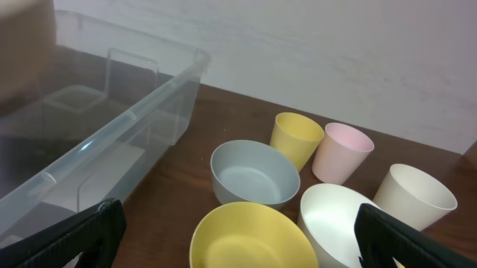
Horizontally in the photo, is the path from the grey bowl near 256,178 to the pink cup near 345,148 to the right or to the left?
Answer:
right
To get to the grey bowl near 256,178, does the yellow bowl near 246,237 need to travel up or down in the frame?
Answer:
up
relative to the yellow bowl near 246,237, is the pink cup near 345,148 left or right in the picture?
Answer:
right
with the yellow bowl near 246,237 as reference, is the pink cup near 345,148 up or down in the image
Answer:
up
Is the claw hovering to the right of the yellow cup near 295,138? Answer yes or no.
Answer:
No
